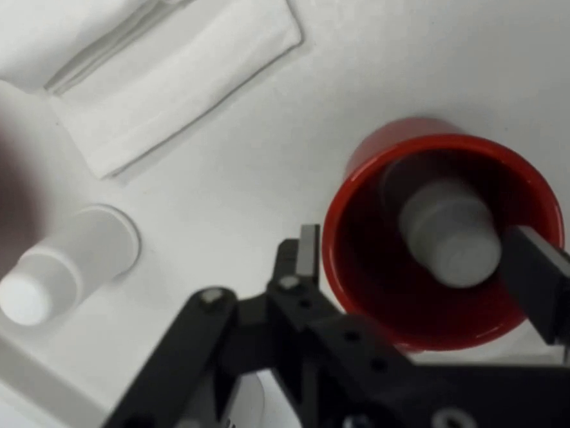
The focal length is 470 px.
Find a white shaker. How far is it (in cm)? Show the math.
Position in the image: (71, 263)
Edge pixels: (2, 310), (130, 221)
Size in the image = sqrt((130 - 2)^2 + (310 - 221)^2) = 156 px
Real size: about 7.9 cm
Distance from the camera = focal length * real size / size in the image = 470 * 7.9 / 156 = 23.8 cm
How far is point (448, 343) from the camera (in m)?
0.195
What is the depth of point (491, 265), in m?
0.192
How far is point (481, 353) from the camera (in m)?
0.291
